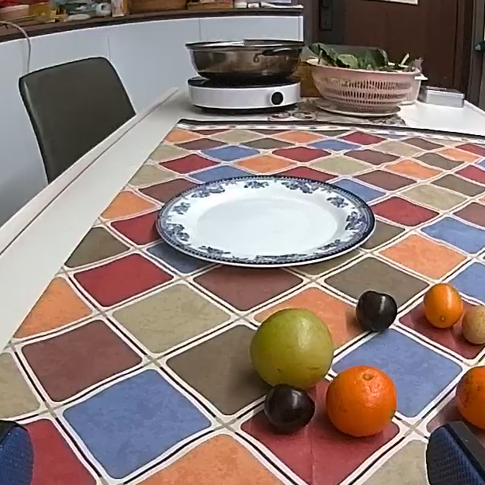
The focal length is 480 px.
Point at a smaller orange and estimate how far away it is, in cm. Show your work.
Position in the image: (362, 401)
Edges: (360, 366), (360, 437)
Size in the image = 437 − 366 = 71 px
Actual size ≈ 3.8 cm
Depth = focal length × actual size ÷ size in the image = 480 × 3.8 ÷ 71 = 25.7 cm
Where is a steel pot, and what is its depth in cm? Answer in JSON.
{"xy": [237, 61], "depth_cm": 88.4}
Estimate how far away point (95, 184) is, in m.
0.60
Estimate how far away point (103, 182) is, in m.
0.61
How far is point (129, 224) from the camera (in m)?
0.49
